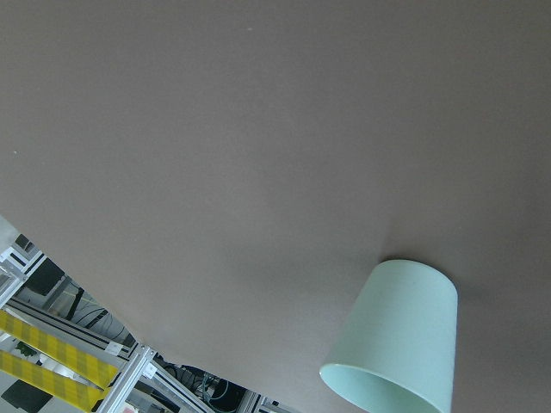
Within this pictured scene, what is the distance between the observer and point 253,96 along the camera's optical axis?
0.215 meters

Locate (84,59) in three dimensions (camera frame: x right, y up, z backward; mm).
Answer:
(-122, 95, -254)

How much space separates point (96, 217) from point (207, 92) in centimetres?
28.8

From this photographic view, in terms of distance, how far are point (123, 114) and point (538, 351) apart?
1.087ft

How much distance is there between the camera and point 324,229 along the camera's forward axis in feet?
0.910

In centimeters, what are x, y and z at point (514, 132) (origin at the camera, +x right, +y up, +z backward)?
(9.9, 3.2, -16.6)

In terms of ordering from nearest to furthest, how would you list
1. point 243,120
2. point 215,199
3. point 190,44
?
1. point 190,44
2. point 243,120
3. point 215,199

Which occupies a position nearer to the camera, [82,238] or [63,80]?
[63,80]

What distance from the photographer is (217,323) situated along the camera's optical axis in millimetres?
559

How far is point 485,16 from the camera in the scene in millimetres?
140

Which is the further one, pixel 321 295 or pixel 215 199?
pixel 321 295

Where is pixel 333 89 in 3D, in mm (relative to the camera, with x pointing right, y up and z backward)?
(27, 56, -190)

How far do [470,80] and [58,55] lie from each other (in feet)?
0.817

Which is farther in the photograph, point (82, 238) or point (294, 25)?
point (82, 238)

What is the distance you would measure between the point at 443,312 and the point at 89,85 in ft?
0.884

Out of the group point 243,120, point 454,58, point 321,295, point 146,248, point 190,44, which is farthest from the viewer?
point 146,248

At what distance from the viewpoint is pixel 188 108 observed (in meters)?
0.246

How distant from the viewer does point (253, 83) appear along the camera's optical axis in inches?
8.19

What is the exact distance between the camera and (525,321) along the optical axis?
0.840 ft

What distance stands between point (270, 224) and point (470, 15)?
0.641 feet

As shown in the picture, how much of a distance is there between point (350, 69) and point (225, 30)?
63 mm

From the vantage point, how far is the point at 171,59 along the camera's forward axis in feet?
0.726

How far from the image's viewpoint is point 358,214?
24.9cm
